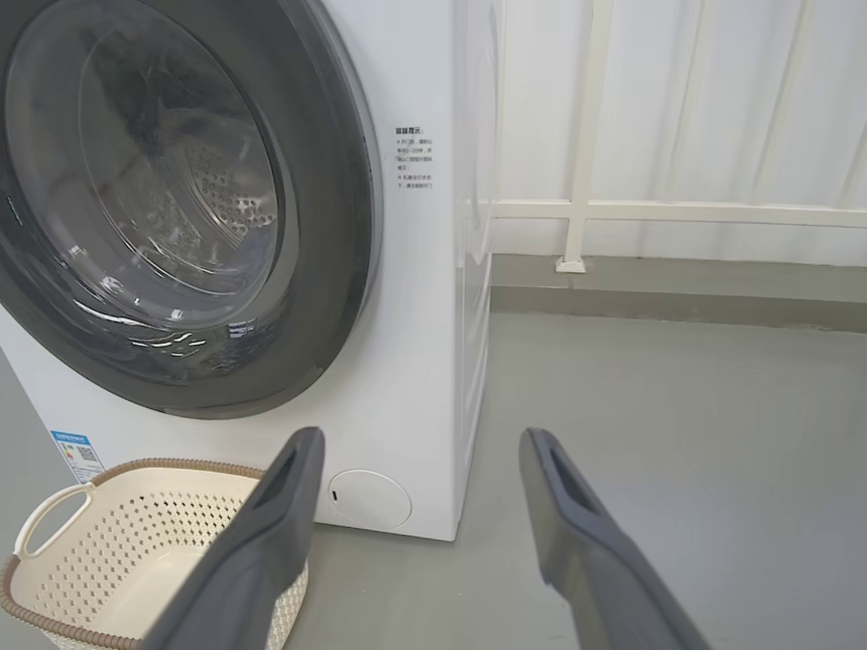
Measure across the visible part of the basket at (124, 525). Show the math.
Actual size ≈ 21.8 cm
Opposite edges: (46, 634), (172, 459)
Apparent size = √((172 - 46)² + (634 - 459)²) = 216 px
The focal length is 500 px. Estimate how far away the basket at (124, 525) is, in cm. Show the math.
Depth = focal length · actual size / apparent size = 500 · 21.8 / 216 = 50.5 cm
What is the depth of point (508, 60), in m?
0.96
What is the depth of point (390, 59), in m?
0.35
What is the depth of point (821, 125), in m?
0.94
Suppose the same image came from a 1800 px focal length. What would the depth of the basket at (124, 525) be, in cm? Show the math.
Depth = focal length · actual size / apparent size = 1800 · 21.8 / 216 = 181.7 cm
